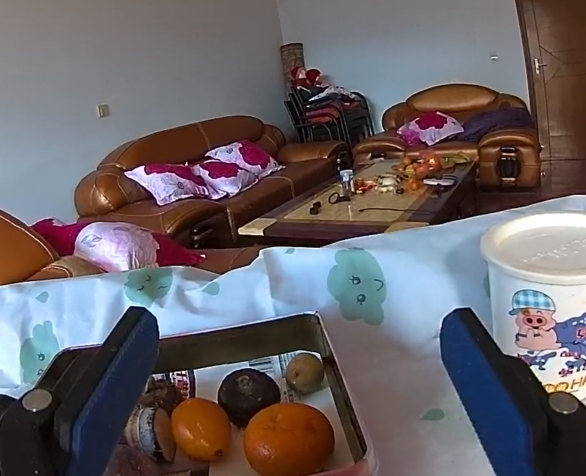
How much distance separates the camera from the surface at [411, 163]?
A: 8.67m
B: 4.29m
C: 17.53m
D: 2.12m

D

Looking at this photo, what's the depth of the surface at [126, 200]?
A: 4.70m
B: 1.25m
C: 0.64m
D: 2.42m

D

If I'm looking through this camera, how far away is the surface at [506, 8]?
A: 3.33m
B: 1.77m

A

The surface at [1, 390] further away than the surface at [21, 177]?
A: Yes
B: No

B

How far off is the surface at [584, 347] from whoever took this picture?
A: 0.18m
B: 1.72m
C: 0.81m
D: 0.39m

A

